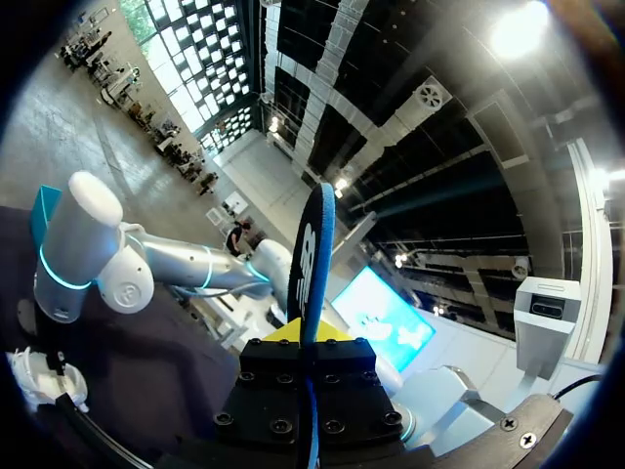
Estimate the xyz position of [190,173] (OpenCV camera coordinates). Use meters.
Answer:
(-4.753, -2.619, 6.913)

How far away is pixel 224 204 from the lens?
24.228ft

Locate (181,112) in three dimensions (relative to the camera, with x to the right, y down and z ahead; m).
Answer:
(-4.784, -4.672, 5.439)

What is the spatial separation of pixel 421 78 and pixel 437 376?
190.00 inches

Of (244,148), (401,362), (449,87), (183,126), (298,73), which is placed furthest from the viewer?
(244,148)

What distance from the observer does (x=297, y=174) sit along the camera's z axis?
339.28 inches

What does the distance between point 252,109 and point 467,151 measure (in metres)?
8.43

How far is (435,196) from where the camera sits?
4.67 meters

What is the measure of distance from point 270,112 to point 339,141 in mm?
3628

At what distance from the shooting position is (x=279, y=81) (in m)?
5.75

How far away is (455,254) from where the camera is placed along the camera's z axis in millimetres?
5377

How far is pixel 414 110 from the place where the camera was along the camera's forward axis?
11.510 feet

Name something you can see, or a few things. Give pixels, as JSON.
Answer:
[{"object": "insole", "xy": [314, 245]}, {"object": "shoe", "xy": [34, 386]}]

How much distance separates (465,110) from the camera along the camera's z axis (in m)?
2.68

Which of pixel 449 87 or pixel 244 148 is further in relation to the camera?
pixel 244 148

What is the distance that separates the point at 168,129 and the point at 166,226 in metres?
4.94

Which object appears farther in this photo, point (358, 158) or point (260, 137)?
point (260, 137)

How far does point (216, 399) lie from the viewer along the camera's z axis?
0.53 metres
